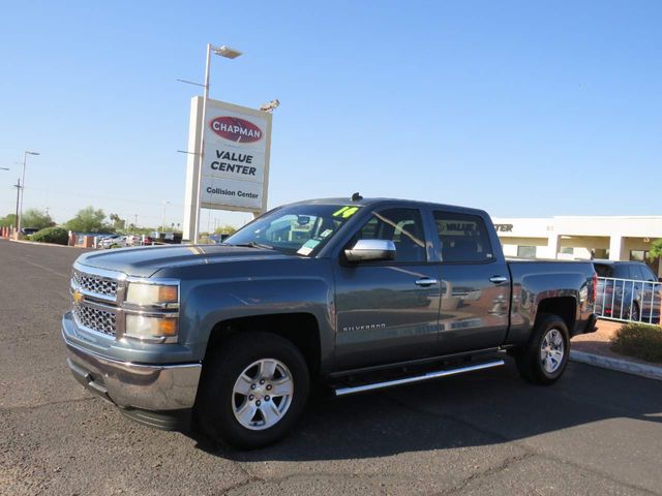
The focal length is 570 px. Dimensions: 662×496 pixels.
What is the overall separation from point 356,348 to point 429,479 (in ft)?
4.04

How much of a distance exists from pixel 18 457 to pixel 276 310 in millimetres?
1982

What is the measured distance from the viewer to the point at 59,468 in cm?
366

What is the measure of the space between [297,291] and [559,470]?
7.59 ft

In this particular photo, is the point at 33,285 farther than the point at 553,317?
Yes

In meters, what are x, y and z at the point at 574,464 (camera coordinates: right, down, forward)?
(1.83, 1.63, 4.24)

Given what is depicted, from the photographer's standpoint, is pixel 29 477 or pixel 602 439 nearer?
pixel 29 477

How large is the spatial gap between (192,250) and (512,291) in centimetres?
346

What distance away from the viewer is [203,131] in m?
20.5

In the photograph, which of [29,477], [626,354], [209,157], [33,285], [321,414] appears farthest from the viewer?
[209,157]

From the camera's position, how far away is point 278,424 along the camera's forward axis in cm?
422

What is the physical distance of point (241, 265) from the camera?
4133mm

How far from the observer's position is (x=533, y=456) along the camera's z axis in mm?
4348

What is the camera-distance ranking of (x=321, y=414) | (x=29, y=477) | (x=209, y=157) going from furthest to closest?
(x=209, y=157), (x=321, y=414), (x=29, y=477)

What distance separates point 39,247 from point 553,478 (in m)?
39.7

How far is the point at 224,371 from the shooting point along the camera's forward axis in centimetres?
394

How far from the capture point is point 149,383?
370 cm

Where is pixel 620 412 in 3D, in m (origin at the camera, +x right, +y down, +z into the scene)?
(2.95, 1.68, 5.76)

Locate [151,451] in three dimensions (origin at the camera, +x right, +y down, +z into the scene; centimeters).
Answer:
(-128, 145, 402)

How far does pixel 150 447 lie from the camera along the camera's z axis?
4070 mm

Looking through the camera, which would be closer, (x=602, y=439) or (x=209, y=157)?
(x=602, y=439)

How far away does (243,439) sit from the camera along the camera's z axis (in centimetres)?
404

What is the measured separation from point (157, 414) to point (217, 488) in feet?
2.16
